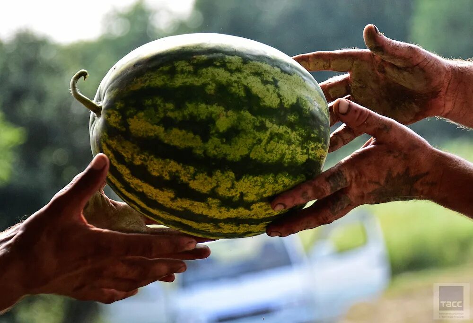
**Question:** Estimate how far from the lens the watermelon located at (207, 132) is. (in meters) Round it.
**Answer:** Around 0.75 m.

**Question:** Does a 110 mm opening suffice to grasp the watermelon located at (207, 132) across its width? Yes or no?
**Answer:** No.

